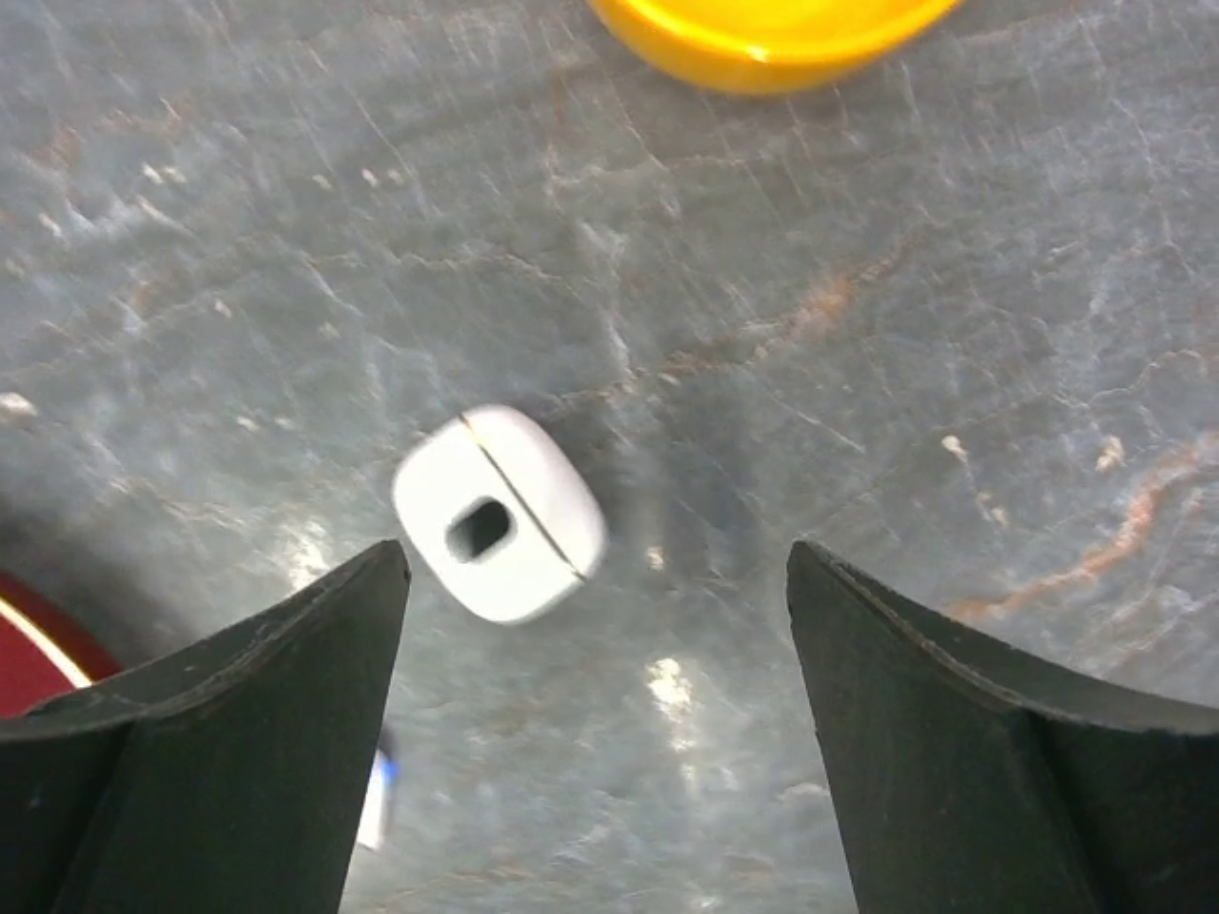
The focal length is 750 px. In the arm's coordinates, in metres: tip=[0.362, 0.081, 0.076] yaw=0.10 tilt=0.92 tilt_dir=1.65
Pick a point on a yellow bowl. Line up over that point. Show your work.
Yellow bowl: pixel (730, 46)
Going straight down, the gripper lands at: (593, 547)
Error right in the picture ≈ 0.029 m
Error up in the picture ≈ 0.109 m
Picture right, in the arm's axes = (cos(yaw), sin(yaw)) = (cos(0.10), sin(0.10)) = (0.995, 0.100)
Picture up, in the arm's axes = (-sin(yaw), cos(yaw)) = (-0.100, 0.995)
Move = error right · picture right + error up · picture up = 0.029 · (0.995, 0.100) + 0.109 · (-0.100, 0.995) = (0.018, 0.111) m
Target = tip + move = (0.362, 0.081) + (0.018, 0.111) = (0.380, 0.192) m
Length of the move = √(0.018² + 0.111²) = 0.112 m
Lined up before moving (within 0.02 m)? 0.112 ≥ 0.02, so no
